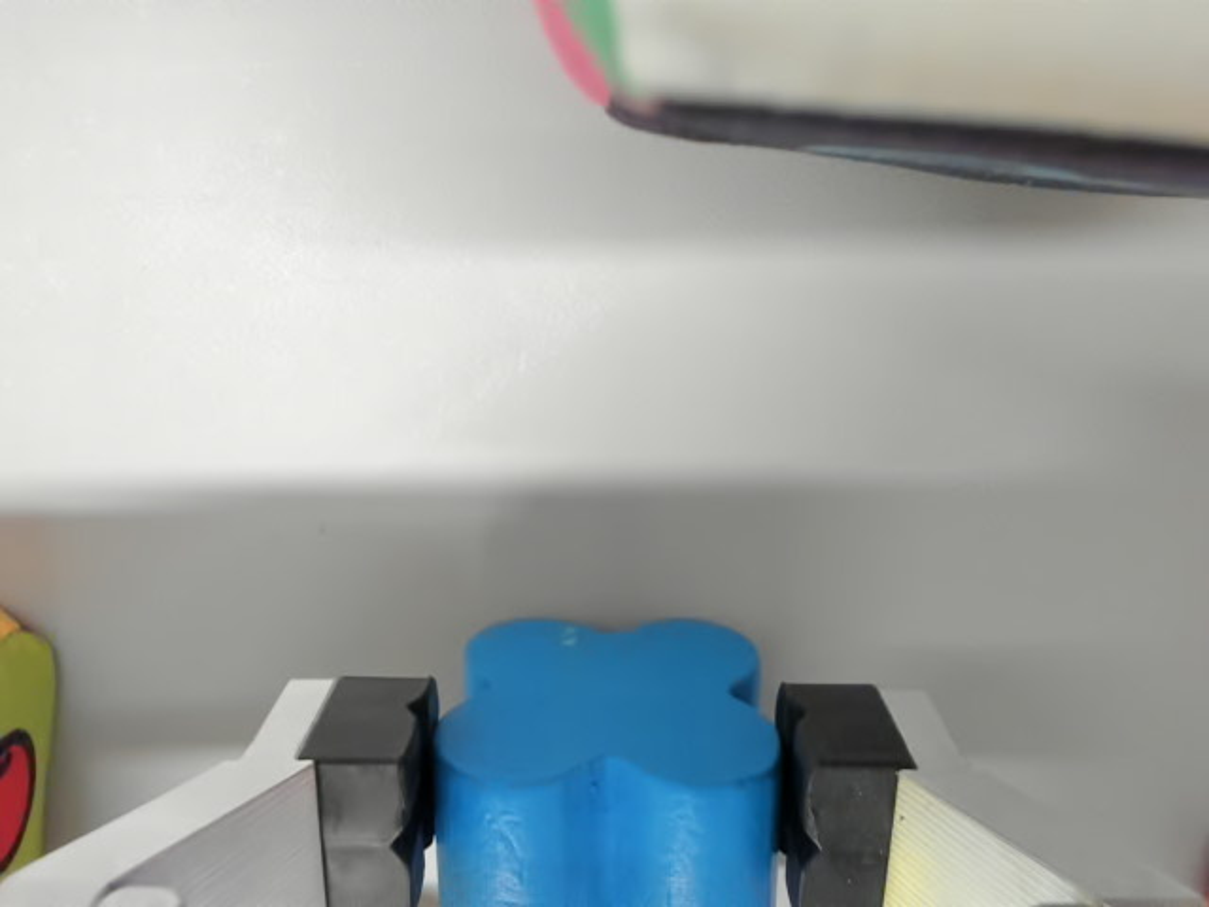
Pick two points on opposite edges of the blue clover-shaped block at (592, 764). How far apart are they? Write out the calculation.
Actual size ≈ 3.4 cm
Edge pixels: (439, 764), (777, 764)
Apparent size = 777 - 439 = 338 px
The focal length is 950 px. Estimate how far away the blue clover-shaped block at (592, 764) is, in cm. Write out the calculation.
Distance from the camera = focal length * actual size / apparent size = 950 * 3.4 / 338 = 9.6 cm
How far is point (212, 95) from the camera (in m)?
0.111
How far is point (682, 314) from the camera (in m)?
0.118
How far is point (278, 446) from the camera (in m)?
0.123
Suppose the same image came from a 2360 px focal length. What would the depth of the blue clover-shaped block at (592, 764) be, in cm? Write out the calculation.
Distance from the camera = focal length * actual size / apparent size = 2360 * 3.4 / 338 = 23.7 cm
